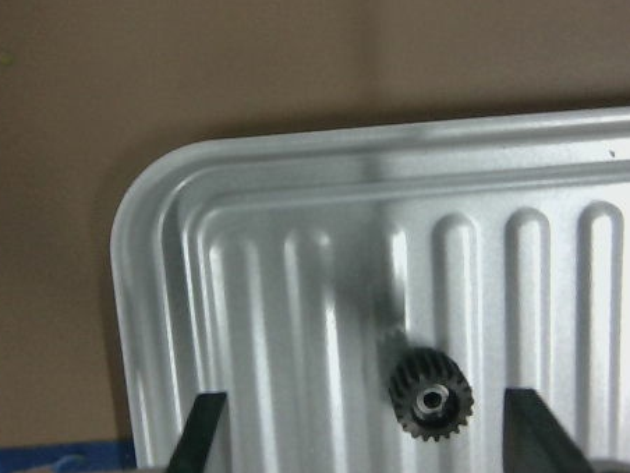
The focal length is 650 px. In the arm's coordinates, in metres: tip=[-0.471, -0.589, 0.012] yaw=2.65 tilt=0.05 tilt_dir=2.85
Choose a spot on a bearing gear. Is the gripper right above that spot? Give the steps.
Bearing gear: pixel (428, 398)
Going straight down, the gripper lands at: (354, 383)
Gap right in the picture ~ 0.019 m
Gap up in the picture ~ -0.002 m
Picture right, in the arm's axes = (cos(yaw), sin(yaw)) = (cos(2.65), sin(2.65)) = (-0.882, 0.472)
Picture up, in the arm's axes = (-sin(yaw), cos(yaw)) = (-0.472, -0.882)
Move = gap right * picture right + gap up * picture up = 0.019 * (-0.882, 0.472) + (-0.002) * (-0.472, -0.882) = (-0.016, 0.011) m
Target = tip + move = (-0.471, -0.589) + (-0.016, 0.011) = (-0.487, -0.578) m
Length of the move = sqrt((-0.016)**2 + 0.011**2) = 0.019 m
Lined up (within 0.02 m)? 0.019 < 0.02, so yes
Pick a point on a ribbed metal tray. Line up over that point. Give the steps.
Ribbed metal tray: pixel (287, 257)
Going straight down, the gripper lands at: (354, 383)
Gap right in the picture ~ -0.018 m
Gap up in the picture ~ 0.038 m
Picture right, in the arm's axes = (cos(yaw), sin(yaw)) = (cos(2.65), sin(2.65)) = (-0.882, 0.472)
Picture up, in the arm's axes = (-sin(yaw), cos(yaw)) = (-0.472, -0.882)
Move = gap right * picture right + gap up * picture up = -0.018 * (-0.882, 0.472) + 0.038 * (-0.472, -0.882) = (-0.002, -0.042) m
Target = tip + move = (-0.471, -0.589) + (-0.002, -0.042) = (-0.473, -0.631) m
Length of the move = sqrt((-0.002)**2 + (-0.042)**2) = 0.042 m
Lined up to begin with (within 0.02 m)? 0.042 >= 0.02, so no
